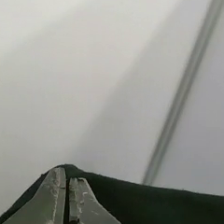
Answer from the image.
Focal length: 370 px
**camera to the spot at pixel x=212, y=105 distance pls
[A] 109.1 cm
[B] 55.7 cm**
[A]

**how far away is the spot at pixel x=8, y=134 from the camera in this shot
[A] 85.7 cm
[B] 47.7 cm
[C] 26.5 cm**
[A]

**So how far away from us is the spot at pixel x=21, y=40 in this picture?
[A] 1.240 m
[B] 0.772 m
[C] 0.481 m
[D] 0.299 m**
[B]

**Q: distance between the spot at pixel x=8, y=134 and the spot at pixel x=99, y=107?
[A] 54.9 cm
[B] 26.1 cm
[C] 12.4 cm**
[B]

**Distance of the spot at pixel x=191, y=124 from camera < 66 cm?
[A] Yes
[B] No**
[B]

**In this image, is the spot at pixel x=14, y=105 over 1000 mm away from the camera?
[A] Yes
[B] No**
[B]

